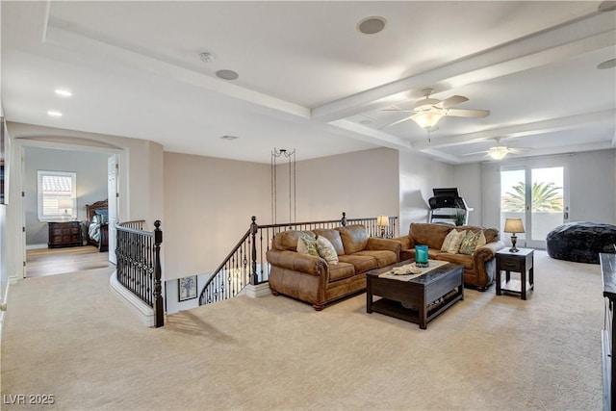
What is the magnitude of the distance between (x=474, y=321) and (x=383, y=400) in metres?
1.86

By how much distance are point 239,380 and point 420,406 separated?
4.25 ft

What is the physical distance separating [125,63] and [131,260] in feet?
8.13

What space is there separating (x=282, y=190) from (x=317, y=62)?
23.1 feet

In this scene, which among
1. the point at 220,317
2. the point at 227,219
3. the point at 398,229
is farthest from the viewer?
the point at 227,219

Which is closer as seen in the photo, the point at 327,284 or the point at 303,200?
the point at 327,284

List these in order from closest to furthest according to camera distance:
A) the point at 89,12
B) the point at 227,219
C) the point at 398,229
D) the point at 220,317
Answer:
1. the point at 89,12
2. the point at 220,317
3. the point at 398,229
4. the point at 227,219

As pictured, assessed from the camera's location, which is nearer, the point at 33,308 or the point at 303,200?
the point at 33,308

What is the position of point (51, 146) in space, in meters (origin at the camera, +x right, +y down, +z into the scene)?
(-4.60, -1.05, 5.47)

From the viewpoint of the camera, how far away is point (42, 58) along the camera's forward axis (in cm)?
290

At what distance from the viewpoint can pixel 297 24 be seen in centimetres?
248

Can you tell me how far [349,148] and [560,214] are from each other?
19.7ft

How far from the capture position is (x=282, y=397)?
83.6 inches

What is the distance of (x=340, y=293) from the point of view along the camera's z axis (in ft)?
13.2

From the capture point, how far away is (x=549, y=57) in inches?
107

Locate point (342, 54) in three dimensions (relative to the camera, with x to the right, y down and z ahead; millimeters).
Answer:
(331, -1464, 2959)

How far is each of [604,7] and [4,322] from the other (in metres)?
6.30

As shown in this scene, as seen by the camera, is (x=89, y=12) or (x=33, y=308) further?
(x=33, y=308)

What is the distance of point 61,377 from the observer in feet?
7.78

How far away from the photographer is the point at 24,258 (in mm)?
5164

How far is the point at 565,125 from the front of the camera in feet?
17.0

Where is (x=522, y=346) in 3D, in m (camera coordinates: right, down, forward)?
(1.96, 1.30, 2.79)

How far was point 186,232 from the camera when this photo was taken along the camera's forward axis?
8078mm
